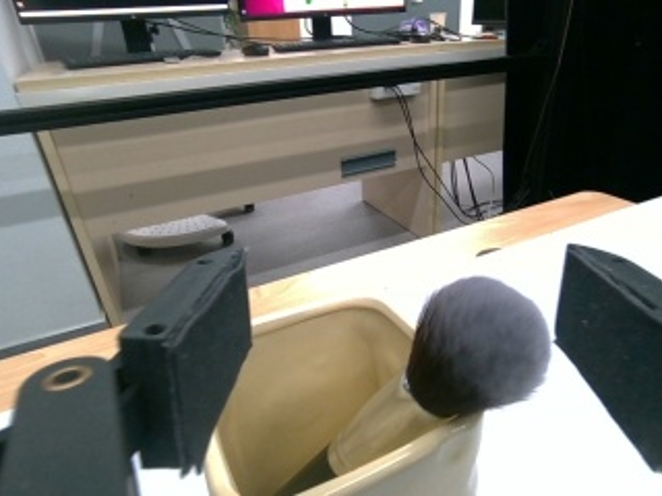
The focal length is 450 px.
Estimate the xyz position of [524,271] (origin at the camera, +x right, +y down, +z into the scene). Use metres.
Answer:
(0.173, 0.021, 0.391)

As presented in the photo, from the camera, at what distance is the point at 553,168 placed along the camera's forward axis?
1397 mm

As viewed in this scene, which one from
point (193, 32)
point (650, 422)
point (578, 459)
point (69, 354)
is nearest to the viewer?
point (650, 422)

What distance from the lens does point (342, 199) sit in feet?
7.533

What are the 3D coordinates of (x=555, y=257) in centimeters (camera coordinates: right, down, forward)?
(21.1, 0.9, 40.8)

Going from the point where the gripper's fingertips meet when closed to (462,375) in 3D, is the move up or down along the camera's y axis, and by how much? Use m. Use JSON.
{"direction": "down", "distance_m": 0.023}

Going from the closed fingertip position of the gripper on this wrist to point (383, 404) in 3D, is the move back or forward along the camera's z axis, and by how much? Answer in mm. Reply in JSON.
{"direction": "forward", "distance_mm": 26}

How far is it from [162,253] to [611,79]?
174.7cm

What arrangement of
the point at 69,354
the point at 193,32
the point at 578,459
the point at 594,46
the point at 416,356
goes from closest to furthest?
1. the point at 416,356
2. the point at 578,459
3. the point at 69,354
4. the point at 594,46
5. the point at 193,32

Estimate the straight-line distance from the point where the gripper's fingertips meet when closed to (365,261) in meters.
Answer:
0.347

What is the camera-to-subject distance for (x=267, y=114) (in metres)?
1.336

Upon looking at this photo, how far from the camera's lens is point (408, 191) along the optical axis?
1.855 m

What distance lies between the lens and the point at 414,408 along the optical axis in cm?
12.6

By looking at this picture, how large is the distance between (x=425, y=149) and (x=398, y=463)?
5.243ft

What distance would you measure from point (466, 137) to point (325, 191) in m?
0.927

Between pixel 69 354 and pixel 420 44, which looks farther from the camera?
pixel 420 44

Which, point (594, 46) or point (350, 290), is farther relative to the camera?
point (594, 46)

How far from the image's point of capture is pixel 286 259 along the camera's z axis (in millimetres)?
1779

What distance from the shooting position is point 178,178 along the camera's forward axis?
132.2cm

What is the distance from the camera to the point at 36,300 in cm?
127.4

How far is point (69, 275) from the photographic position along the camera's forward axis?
127.9 cm

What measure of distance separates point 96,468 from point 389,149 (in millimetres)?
1575

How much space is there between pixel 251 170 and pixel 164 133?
269 millimetres

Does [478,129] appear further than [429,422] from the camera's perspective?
Yes

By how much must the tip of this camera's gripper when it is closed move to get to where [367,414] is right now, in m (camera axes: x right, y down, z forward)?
(-0.005, 0.046, 0.032)

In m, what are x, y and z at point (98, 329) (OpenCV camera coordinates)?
(-0.689, 0.243, 1.375)

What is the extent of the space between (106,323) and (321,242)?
84.6 cm
